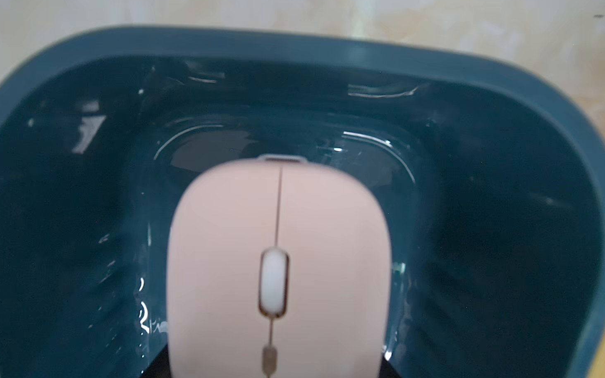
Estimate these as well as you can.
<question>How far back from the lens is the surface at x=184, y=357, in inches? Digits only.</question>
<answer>2.6</answer>
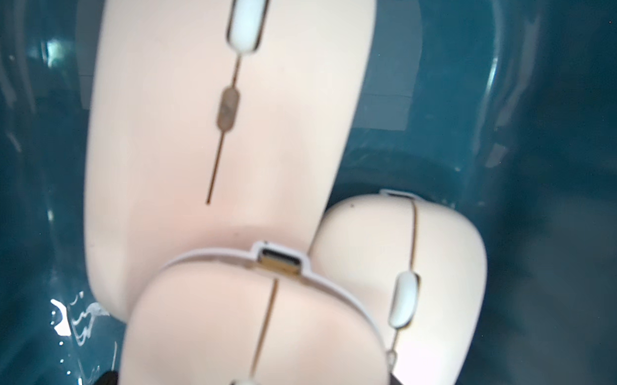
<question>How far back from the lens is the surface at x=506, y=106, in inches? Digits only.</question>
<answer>4.0</answer>
